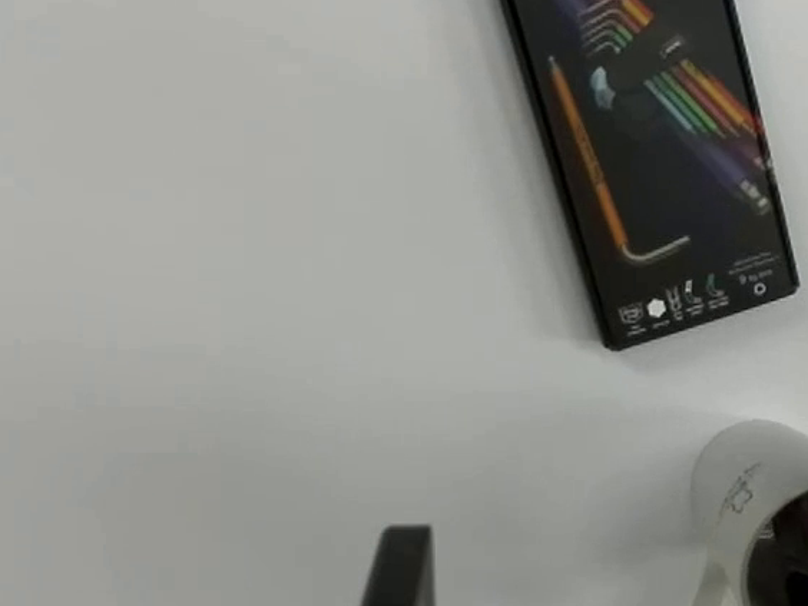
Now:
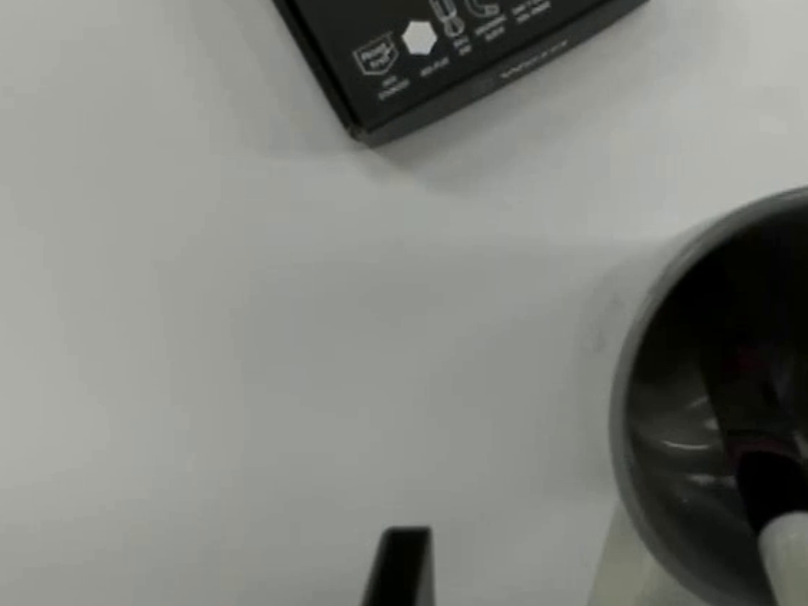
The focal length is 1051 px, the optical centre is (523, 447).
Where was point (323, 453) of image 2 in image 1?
[539, 506]
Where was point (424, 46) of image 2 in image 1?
[658, 312]
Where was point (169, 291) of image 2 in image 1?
[473, 402]
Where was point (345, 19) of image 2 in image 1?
[620, 292]
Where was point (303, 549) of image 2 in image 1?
[515, 558]
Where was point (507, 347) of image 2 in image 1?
[656, 464]
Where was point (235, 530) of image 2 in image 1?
[480, 541]
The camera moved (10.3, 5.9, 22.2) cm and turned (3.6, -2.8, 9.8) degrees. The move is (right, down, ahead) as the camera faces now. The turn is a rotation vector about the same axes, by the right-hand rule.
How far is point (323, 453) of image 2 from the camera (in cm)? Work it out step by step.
In image 1: (539, 506)
Lens distortion: small
With the camera's turn undone = (539, 506) rotated by (-3.6, 2.8, -9.8) degrees = (606, 564)
Disparity in x = 606 - 323 = 283 px
Pixels from centre = 606 - 523 = 83 px
Depth = (focal length * move right - pixels from centre * move ahead) / disparity = (1051 * 10.3 - 83 * 22.2) / 283 = (10825.3 - 1842.6) / 283 = 8982.7 / 283 = 31.7 cm
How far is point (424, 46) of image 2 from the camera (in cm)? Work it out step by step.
In image 1: (658, 312)
Lens distortion: small
With the camera's turn undone = (658, 312) rotated by (-3.6, 2.8, -9.8) degrees = (690, 352)
Disparity in y = 352 - 46 = 306 px
Pixels from centre = 352 - 447 = -95 px
Depth = (focal length * move down - pixels from centre * move ahead) / disparity = (1051 * 5.9 - (-95) * 22.2) / 306 = (6200.9 - (-2109)) / 306 = 8309.9 / 306 = 27.2 cm
